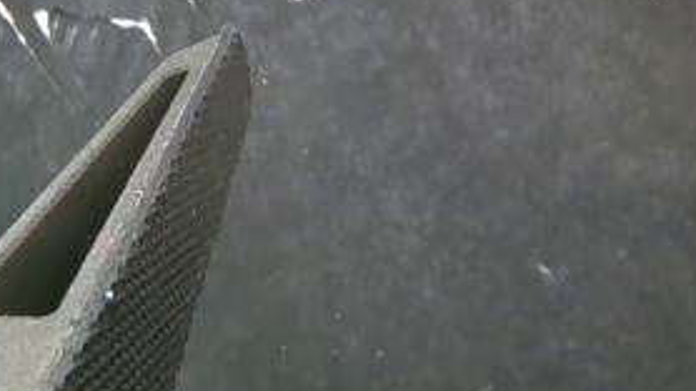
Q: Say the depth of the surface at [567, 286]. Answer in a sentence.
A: The distance between the lens and the surface at [567, 286] is 9.4 inches.
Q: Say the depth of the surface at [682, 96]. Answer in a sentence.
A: The distance between the lens and the surface at [682, 96] is 9.6 inches.
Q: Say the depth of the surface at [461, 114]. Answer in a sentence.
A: The distance between the lens and the surface at [461, 114] is 10.4 inches.
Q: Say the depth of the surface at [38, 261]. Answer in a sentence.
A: The distance between the lens and the surface at [38, 261] is 3.6 inches.
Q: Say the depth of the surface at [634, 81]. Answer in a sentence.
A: The distance between the lens and the surface at [634, 81] is 9.8 inches.
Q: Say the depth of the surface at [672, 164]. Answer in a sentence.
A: The distance between the lens and the surface at [672, 164] is 9.4 inches.
